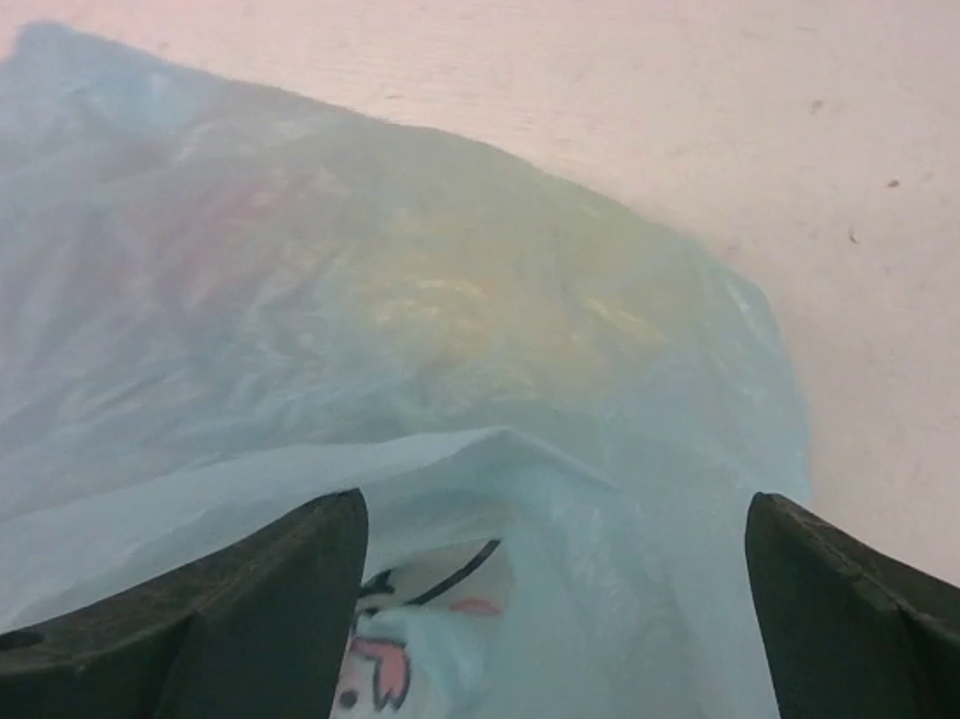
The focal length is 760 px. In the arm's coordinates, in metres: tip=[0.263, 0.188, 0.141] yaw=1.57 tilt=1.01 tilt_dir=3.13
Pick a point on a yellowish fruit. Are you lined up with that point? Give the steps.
Yellowish fruit: at (507, 294)
Where the gripper would land, going straight down: (554, 514)
Gap right in the image ≈ -0.018 m
Gap up in the image ≈ 0.084 m
Image right, in the arm's axes = (cos(yaw), sin(yaw)) = (cos(1.57), sin(1.57)) = (0.001, 1.000)
Image up, in the arm's axes = (-sin(yaw), cos(yaw)) = (-1.000, 0.001)
Move = gap right × image right + gap up × image up = -0.018 × (0.001, 1.000) + 0.084 × (-1.000, 0.001) = (-0.084, -0.018) m
Target = tip + move = (0.263, 0.188) + (-0.084, -0.018) = (0.179, 0.170) m
Length of the move = √((-0.084)² + (-0.018)²) = 0.086 m
Lined up (within 0.02 m)? 0.086 ≥ 0.02, so no
